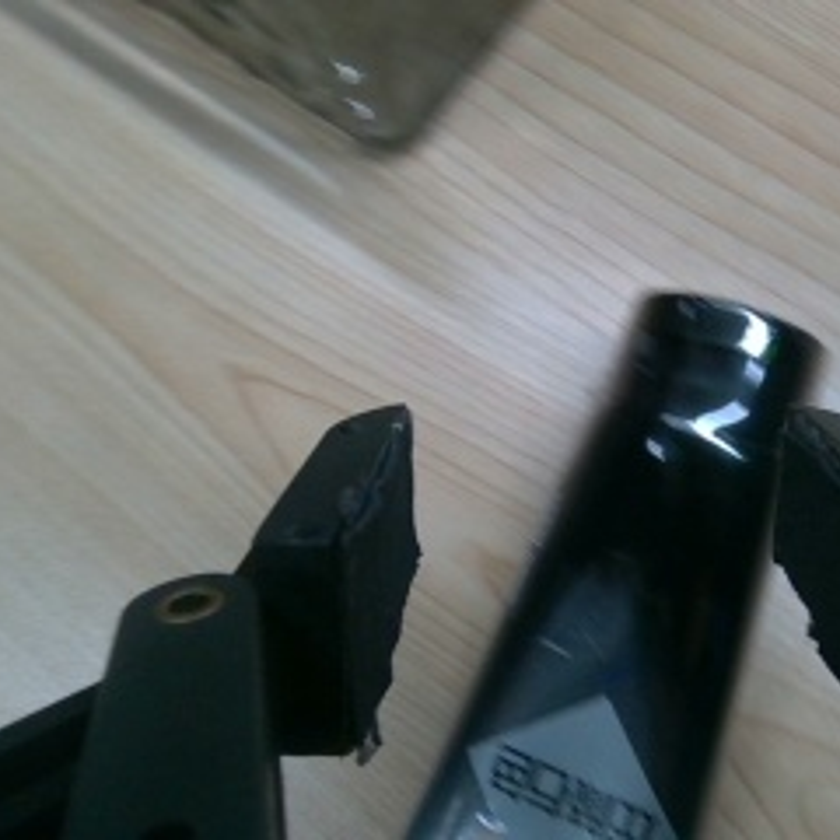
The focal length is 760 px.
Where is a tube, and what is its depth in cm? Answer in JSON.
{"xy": [649, 579], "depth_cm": 13.0}
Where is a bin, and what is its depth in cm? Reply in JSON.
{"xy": [351, 43], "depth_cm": 17.9}
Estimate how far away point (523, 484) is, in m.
0.166
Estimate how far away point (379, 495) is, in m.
0.083
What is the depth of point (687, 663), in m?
0.129
